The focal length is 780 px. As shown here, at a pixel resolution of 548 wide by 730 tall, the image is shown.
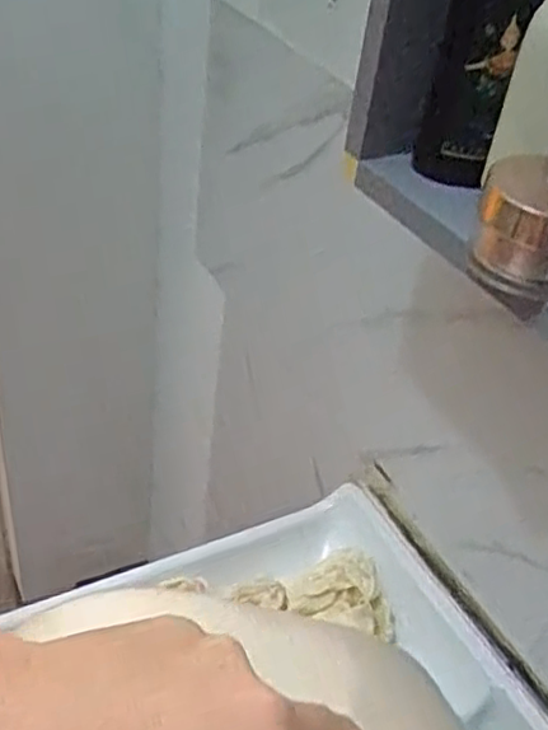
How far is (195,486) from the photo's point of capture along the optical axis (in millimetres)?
1104

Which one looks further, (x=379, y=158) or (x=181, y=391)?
(x=181, y=391)

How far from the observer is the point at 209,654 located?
22.8 centimetres

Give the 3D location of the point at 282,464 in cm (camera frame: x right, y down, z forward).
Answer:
(1.2, 14.1, 110.1)

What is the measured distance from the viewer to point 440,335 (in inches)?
23.03

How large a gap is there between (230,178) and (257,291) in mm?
154

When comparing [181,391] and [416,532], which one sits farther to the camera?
[181,391]

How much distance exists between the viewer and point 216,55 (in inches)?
37.56

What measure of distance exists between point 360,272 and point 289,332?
118mm

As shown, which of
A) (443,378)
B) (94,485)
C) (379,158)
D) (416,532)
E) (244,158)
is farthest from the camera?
(94,485)

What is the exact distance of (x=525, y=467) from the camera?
0.553 m

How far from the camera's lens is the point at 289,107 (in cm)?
73.1

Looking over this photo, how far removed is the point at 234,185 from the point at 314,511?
0.362m

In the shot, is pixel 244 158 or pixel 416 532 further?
pixel 244 158

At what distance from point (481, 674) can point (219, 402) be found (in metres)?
0.532

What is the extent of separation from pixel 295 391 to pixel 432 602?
436 millimetres

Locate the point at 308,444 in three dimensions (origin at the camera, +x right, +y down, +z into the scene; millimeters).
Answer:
(48, 111, 1088)

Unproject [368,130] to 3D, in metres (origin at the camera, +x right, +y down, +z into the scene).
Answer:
(0.054, -0.135, 0.453)

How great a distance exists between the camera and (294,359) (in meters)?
1.019

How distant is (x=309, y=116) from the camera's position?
713 mm

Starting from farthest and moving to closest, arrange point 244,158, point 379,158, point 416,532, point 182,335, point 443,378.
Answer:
point 182,335, point 244,158, point 416,532, point 443,378, point 379,158

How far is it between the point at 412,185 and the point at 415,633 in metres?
0.381

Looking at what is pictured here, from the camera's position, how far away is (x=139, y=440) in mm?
1075
